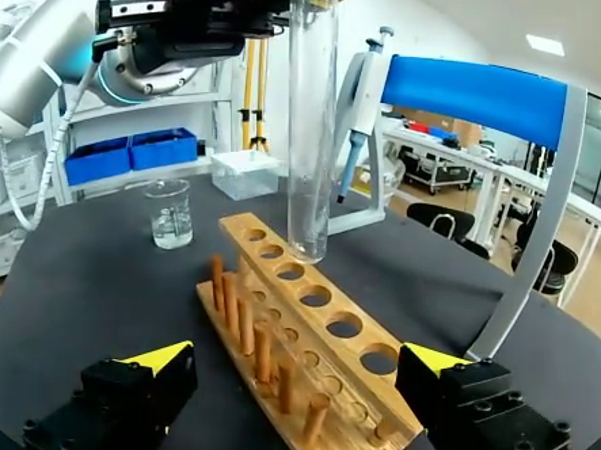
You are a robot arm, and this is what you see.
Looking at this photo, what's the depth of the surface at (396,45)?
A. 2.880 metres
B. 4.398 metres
A
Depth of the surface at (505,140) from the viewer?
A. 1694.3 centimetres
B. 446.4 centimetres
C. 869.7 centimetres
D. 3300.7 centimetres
B
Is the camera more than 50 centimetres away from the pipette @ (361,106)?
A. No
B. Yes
A
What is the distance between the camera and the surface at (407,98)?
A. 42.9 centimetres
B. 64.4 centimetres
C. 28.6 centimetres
C
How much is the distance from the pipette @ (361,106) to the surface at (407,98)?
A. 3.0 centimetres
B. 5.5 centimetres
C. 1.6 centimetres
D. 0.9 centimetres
B
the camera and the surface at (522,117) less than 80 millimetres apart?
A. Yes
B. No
B
